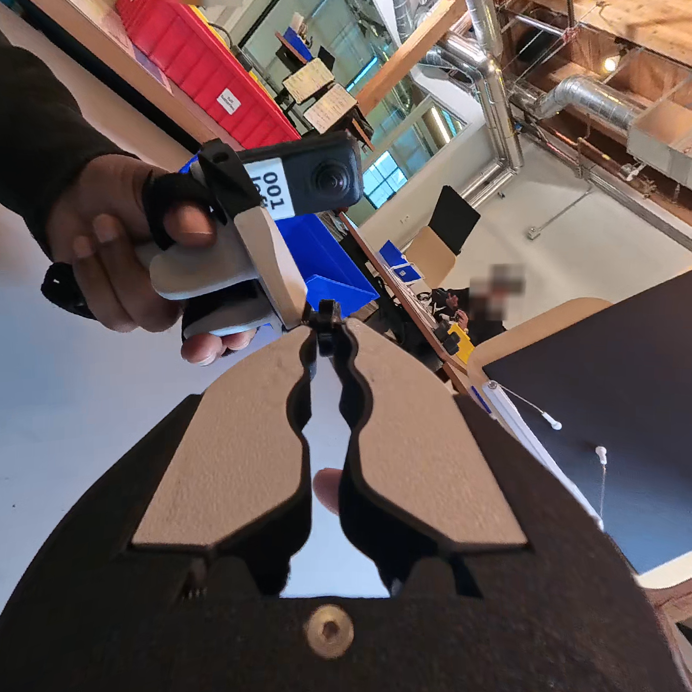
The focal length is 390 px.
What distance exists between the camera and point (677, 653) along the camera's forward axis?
1.289 m

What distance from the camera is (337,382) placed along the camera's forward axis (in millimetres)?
567

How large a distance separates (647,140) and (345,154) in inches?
149.82

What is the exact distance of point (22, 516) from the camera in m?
0.165

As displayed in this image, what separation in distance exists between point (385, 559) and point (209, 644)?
3.6cm

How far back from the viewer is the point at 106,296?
0.624 ft

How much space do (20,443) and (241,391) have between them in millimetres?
164

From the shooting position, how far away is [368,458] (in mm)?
78

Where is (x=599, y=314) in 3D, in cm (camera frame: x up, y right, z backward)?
(4.5, 36.4, -59.1)

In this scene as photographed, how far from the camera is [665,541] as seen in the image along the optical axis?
42.7 cm

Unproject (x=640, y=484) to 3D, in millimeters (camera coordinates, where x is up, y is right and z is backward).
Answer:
(-158, 332, -460)

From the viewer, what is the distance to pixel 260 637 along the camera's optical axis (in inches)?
1.87

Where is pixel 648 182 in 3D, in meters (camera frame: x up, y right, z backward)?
(1.402, 2.574, -3.539)

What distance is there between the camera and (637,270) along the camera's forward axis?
4307 millimetres

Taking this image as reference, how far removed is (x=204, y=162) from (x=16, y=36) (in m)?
0.526

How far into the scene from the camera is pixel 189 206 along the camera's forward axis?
0.167 meters

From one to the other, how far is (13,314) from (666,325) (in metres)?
0.717
